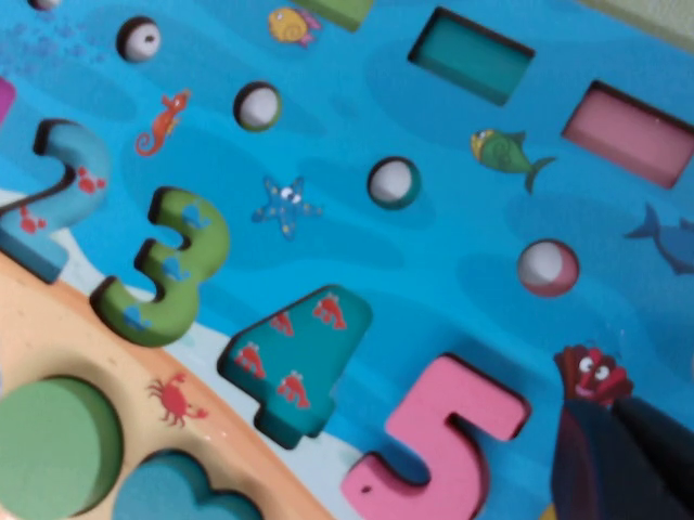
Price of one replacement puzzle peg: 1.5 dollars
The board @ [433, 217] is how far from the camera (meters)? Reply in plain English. It's roughly 0.147 meters from the lens.
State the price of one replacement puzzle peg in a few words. 1.5 dollars
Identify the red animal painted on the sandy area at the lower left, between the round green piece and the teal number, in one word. Crab
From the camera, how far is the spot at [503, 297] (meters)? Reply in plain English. It's about 0.142 meters away.
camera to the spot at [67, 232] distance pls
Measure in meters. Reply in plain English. Depth: 0.170 meters.
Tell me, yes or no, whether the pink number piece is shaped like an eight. No, it isn't.
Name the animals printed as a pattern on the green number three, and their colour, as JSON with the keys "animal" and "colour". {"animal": "whale", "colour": "blue"}
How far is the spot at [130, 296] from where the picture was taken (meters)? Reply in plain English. The camera is 0.165 meters from the spot at [130, 296].
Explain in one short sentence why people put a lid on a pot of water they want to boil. A lid traps heat so the water boils faster.
